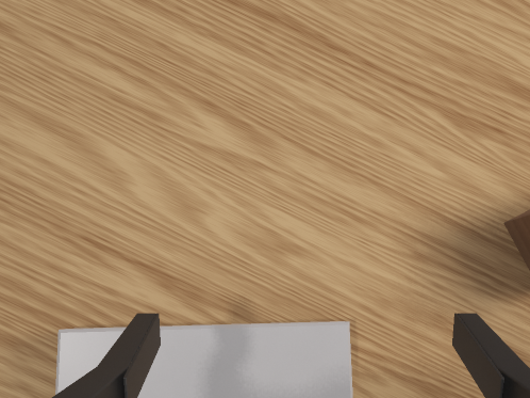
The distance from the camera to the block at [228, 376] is 21.8 centimetres.
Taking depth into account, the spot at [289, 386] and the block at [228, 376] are 2.5 centimetres apart.
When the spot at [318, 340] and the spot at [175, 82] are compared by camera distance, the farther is the spot at [175, 82].
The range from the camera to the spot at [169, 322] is 24.0 centimetres.
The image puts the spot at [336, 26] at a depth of 27.5 centimetres.
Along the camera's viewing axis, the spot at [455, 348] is 15.3 centimetres out.
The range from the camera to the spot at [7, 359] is 23.1 centimetres.
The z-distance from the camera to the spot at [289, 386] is 21.9 centimetres.
